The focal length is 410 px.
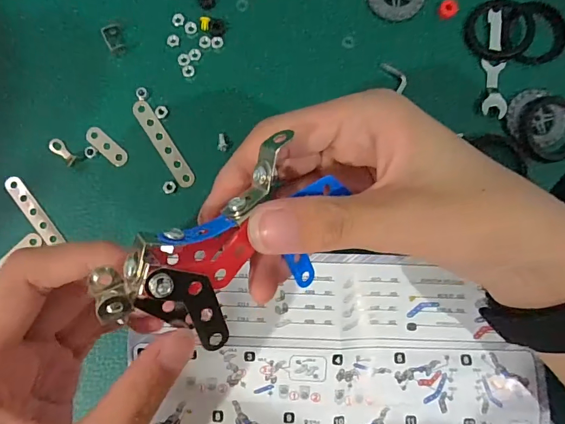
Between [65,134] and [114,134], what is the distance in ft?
0.098

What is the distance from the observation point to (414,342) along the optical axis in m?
0.230

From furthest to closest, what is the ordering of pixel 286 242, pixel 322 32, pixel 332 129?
pixel 322 32
pixel 332 129
pixel 286 242

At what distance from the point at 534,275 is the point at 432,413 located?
0.112m

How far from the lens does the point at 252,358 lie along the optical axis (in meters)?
0.220

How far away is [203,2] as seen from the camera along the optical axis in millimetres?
247

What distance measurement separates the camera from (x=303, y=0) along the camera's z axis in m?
0.253

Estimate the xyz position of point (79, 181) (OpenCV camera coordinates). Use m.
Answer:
(-0.120, -0.018, 0.234)

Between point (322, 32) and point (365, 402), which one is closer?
point (365, 402)

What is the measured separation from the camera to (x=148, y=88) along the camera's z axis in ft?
0.785

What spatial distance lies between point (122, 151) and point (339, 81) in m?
0.135

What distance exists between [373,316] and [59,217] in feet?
0.619

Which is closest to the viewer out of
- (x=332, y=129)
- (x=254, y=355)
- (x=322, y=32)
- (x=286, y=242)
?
(x=286, y=242)

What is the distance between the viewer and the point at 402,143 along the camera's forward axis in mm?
146

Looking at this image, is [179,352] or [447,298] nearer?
[179,352]

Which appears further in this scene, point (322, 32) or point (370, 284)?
point (322, 32)

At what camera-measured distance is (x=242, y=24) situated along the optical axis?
248 millimetres

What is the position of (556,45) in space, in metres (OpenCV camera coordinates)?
(0.160, -0.098, 0.252)

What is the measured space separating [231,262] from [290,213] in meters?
0.025

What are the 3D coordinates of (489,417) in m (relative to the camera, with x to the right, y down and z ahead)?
(0.113, 0.113, 0.228)

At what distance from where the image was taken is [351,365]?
0.739 ft

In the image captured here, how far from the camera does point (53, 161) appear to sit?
0.233 meters

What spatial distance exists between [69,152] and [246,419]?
7.24 inches
